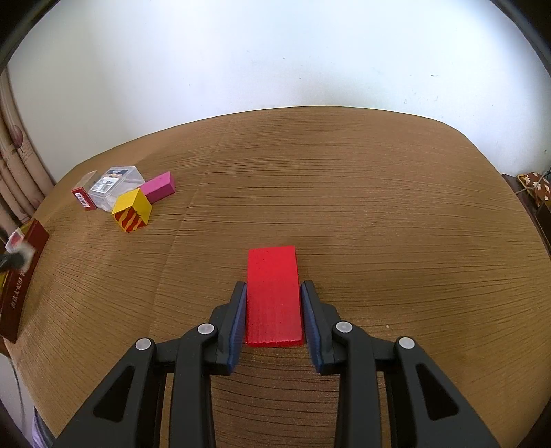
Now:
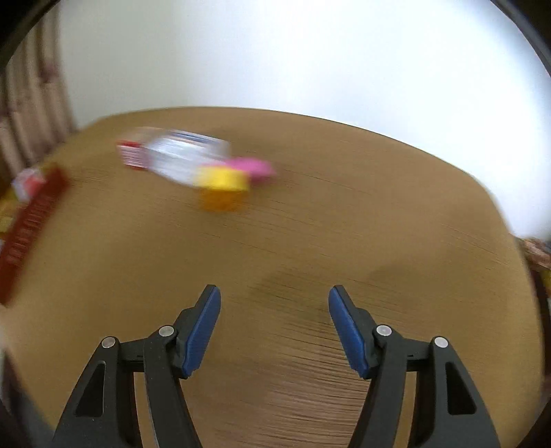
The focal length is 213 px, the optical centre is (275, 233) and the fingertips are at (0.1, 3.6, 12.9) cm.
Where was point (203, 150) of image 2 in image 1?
[125, 180]
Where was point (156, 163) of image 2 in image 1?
[100, 200]
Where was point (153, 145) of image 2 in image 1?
[94, 186]
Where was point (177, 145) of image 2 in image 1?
[109, 181]
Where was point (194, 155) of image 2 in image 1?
[119, 187]
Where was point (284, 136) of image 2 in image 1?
[199, 142]
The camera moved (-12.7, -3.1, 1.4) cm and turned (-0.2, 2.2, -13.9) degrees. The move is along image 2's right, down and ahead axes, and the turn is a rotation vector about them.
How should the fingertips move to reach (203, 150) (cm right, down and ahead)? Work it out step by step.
In image 1: (125, 180)
Lens distortion: too large to triangulate
Estimated depth ≈ 19.0 cm
Right of the camera ≈ -7.1 cm
Down from the camera ≈ -8.2 cm
Offset = (right, down, depth) - fingertips = (-7.1, -8.2, 19.0) - (0.1, 3.6, 12.9) = (-7.2, -11.8, 6.1) cm
If I closed now, would that point be between the fingertips? no
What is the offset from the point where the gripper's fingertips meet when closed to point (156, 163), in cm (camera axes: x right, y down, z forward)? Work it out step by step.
In image 1: (100, 200)
Lens distortion: too large to triangulate
Estimated depth ≈ 22.0 cm
Right of the camera ≈ -14.6 cm
Down from the camera ≈ -8.6 cm
Offset = (right, down, depth) - fingertips = (-14.6, -8.6, 22.0) - (0.1, 3.6, 12.9) = (-14.7, -12.2, 9.1) cm
If I closed now, would that point be between the fingertips? no
